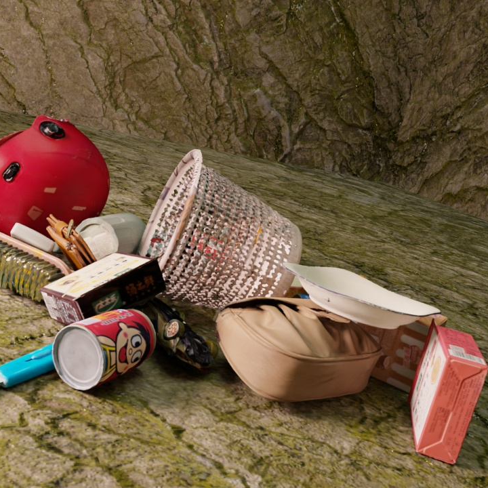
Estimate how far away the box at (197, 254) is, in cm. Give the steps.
Edges: (140, 252), (255, 244)
Real size ≈ 20.4 cm
Apparent size = √((255 − 140)² + (252 − 244)²) = 115 px
Focal length ≈ 620 px
Depth = focal length × real size ÷ apparent size = 620 × 20.4 ÷ 115 = 110.0 cm
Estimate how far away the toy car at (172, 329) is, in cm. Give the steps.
Edges: (140, 306), (210, 364)
Real size ≈ 10.8 cm
Apparent size = √((210 − 140)² + (364 − 306)²) = 91 px
Depth = focal length × real size ÷ apparent size = 620 × 10.8 ÷ 91 = 73.6 cm
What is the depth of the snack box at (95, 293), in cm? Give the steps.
Edges: (45, 305), (159, 267)
Real size ≈ 14.0 cm
Apparent size = √((159 − 45)² + (305 − 267)²) = 120 px
Depth = focal length × real size ÷ apparent size = 620 × 14.0 ÷ 120 = 72.3 cm
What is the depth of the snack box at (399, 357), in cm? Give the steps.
Edges: (360, 325), (444, 325)
Real size ≈ 11.2 cm
Apparent size = 444 − 360 = 84 px
Depth = focal length × real size ÷ apparent size = 620 × 11.2 ÷ 84 = 82.7 cm
